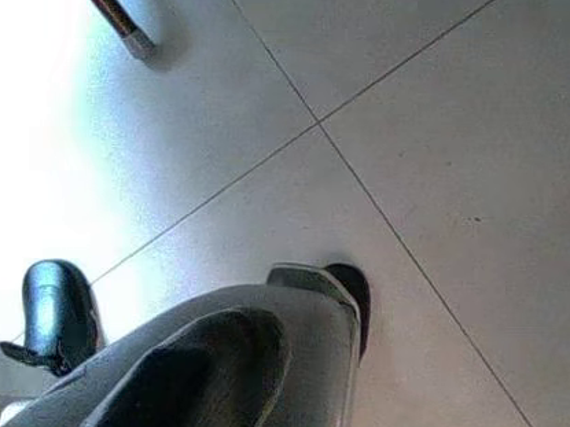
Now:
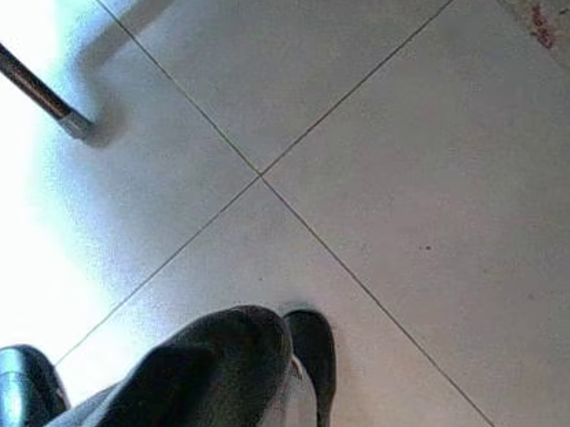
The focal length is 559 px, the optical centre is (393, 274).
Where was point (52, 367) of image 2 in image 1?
[88, 286]
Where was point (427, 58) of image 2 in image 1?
[505, 24]
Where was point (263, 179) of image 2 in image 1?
[320, 126]
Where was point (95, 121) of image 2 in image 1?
[159, 43]
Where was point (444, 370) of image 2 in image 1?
[476, 344]
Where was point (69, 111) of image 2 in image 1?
[134, 29]
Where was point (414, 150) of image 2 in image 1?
[477, 118]
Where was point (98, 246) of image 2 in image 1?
[145, 172]
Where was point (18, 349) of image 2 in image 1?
[56, 263]
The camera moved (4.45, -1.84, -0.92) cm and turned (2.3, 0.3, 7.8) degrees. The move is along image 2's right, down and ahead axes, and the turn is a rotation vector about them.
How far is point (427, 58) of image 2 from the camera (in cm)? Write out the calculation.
In image 1: (505, 24)
Lens distortion: small
With the camera's turn undone = (505, 24) rotated by (-2.3, -0.3, -7.8) degrees = (467, 38)
Parallax in x = 467 − 427 = 40 px
Pixels from centre = 467 − 393 = 74 px
Depth = (focal length × move right − pixels from centre × move ahead) ÷ parallax = (559 × 4.45 − 74 × (-0.92)) ÷ 40 = (2487.55 − (-68.08)) ÷ 40 = 2555.63 ÷ 40 = 63.9 cm
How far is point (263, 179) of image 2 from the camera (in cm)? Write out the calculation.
In image 1: (320, 126)
Lens distortion: small
With the camera's turn undone = (320, 126) rotated by (-2.3, -0.3, -7.8) degrees = (300, 161)
Parallax in x = 300 − 263 = 37 px
Pixels from centre = 300 − 393 = -93 px
Depth = (focal length × move right − pixels from centre × move ahead) ÷ parallax = (559 × 4.45 − (-93) × (-0.92)) ÷ 37 = (2487.55 − 85.56) ÷ 37 = 2401.99 ÷ 37 = 64.9 cm
